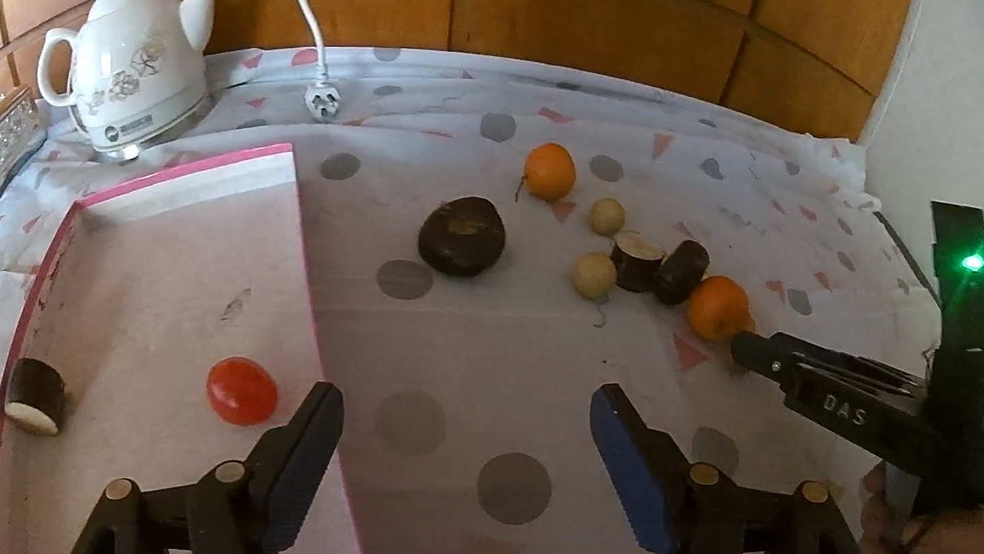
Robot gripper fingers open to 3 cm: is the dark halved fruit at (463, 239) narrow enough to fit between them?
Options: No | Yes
No
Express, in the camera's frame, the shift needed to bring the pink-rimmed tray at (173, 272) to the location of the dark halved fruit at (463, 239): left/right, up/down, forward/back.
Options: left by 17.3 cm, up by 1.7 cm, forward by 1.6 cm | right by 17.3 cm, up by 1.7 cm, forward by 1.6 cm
right by 17.3 cm, up by 1.7 cm, forward by 1.6 cm
